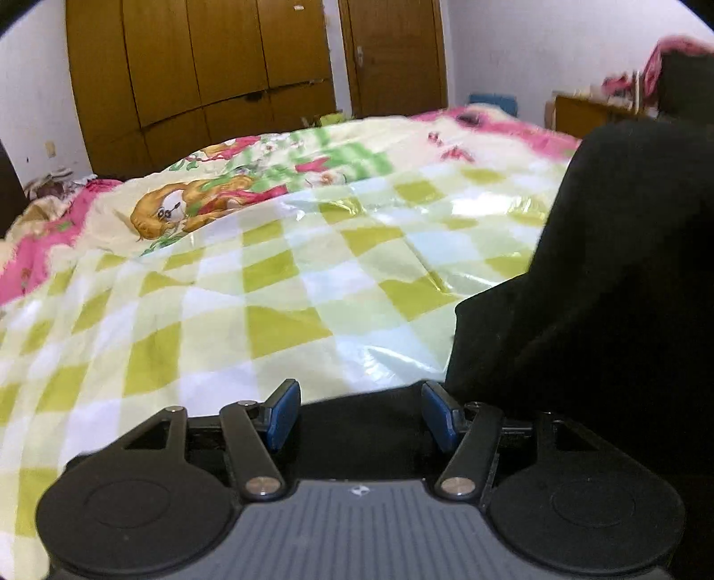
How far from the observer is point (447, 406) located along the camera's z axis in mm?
101

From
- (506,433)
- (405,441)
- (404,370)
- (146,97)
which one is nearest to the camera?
(506,433)

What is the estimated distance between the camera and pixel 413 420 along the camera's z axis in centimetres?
15.4

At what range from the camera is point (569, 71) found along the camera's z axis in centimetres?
127.5

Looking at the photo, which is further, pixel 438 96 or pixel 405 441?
pixel 438 96

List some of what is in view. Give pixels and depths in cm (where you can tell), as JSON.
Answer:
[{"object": "bed", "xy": [277, 284], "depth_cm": 29.7}, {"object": "pants", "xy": [603, 275]}]

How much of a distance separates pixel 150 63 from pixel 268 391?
217.0 centimetres

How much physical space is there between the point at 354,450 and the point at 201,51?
2163mm

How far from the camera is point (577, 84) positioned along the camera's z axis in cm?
127.3

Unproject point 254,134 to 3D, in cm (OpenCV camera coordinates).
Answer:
(-63.8, -104.8, 179.4)

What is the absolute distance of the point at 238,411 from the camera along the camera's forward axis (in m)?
0.093

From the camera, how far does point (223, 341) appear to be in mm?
219

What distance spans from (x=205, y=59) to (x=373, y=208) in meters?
1.869

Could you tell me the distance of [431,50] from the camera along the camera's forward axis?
2132 mm

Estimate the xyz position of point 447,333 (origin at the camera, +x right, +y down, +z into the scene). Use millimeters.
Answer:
(59, 19, 214)

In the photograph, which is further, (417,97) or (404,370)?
(417,97)

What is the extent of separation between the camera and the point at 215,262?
0.362 meters

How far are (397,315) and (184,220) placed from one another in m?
0.428
